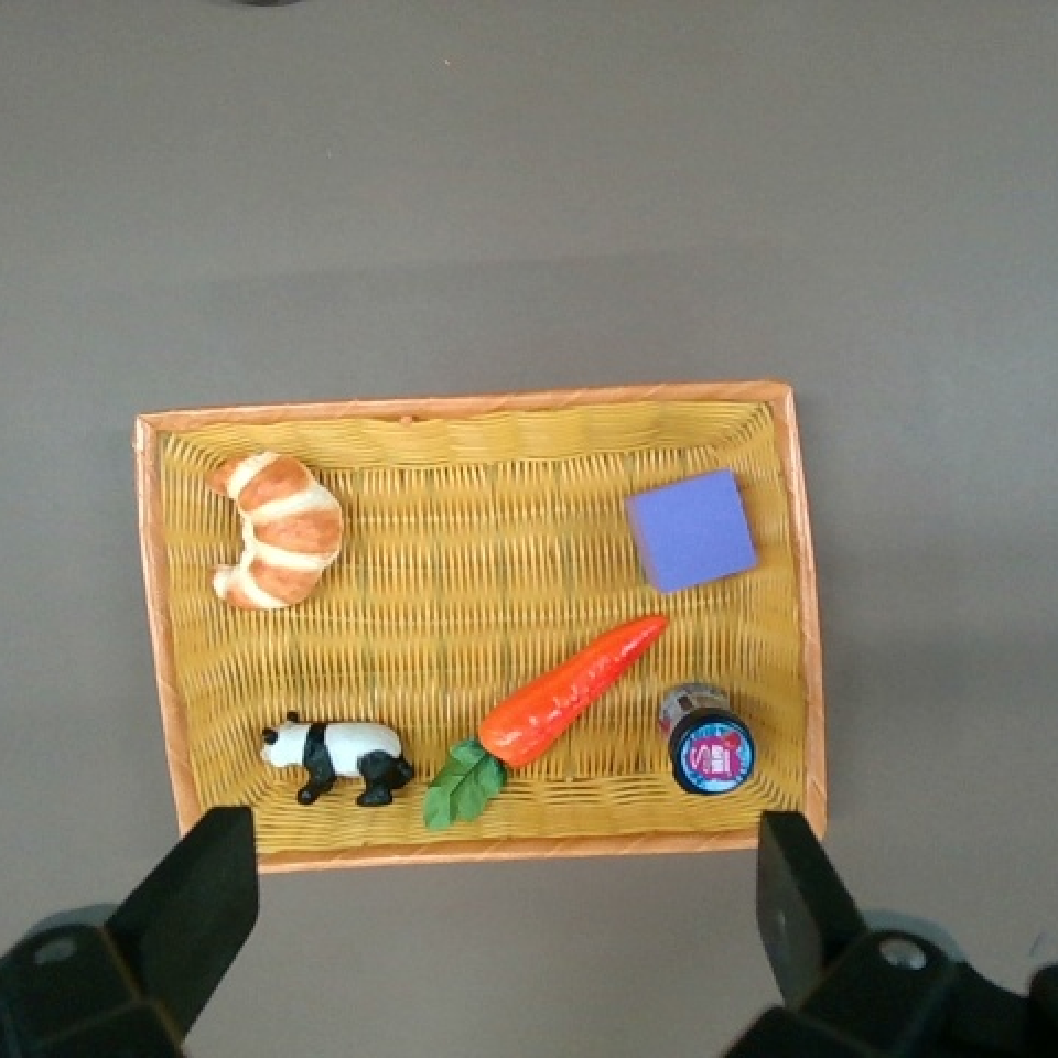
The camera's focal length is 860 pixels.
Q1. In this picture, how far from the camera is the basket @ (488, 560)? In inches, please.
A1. 22.5 in.

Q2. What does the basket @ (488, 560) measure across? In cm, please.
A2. 28.1 cm.

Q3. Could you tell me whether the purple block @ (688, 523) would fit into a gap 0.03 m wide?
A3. No.

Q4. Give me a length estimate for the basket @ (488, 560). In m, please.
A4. 0.399 m.

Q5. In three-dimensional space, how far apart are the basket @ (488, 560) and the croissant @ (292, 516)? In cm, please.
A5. 12.9 cm.

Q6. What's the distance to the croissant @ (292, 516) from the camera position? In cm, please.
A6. 51.9 cm.

